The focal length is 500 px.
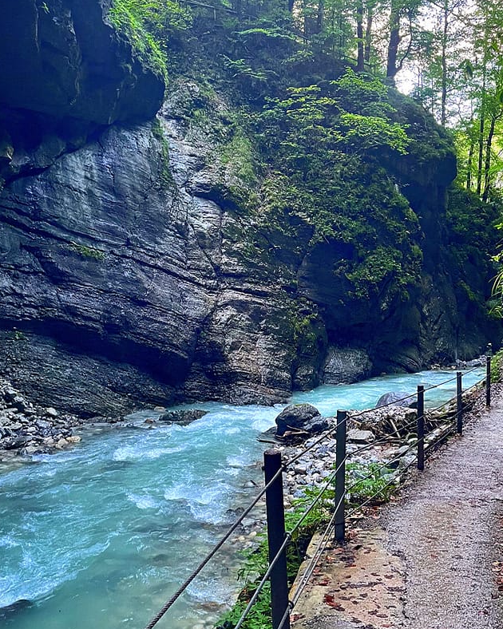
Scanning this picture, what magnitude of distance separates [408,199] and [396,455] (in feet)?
56.2

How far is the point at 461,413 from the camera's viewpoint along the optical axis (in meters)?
8.87

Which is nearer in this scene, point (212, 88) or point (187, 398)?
point (187, 398)

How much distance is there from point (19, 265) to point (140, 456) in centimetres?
621

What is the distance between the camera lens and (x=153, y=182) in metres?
16.3

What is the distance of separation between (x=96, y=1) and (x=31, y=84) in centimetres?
300

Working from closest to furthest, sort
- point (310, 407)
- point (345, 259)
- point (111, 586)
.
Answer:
point (111, 586) < point (310, 407) < point (345, 259)

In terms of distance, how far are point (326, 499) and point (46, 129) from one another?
13011 millimetres

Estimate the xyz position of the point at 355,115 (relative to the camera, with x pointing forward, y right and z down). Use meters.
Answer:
(21.37, 4.54, -8.68)

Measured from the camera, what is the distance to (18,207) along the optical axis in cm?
1329

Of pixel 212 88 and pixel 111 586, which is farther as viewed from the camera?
pixel 212 88

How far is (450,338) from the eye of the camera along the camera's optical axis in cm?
2204

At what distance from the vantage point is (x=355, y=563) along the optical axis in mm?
4510

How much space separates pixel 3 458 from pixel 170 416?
4.30 m

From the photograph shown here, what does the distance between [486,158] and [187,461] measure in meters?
28.5

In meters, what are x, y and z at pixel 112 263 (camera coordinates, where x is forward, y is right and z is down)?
(14.29, -3.95, -1.46)

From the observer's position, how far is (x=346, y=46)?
26500 mm

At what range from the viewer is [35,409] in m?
11.8

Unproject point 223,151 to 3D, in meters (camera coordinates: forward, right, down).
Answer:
(19.68, -1.13, -6.52)

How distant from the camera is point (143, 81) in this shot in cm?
1603

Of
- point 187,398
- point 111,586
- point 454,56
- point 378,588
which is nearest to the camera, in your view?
point 378,588

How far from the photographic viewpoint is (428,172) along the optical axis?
2313 cm

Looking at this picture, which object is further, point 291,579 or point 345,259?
point 345,259
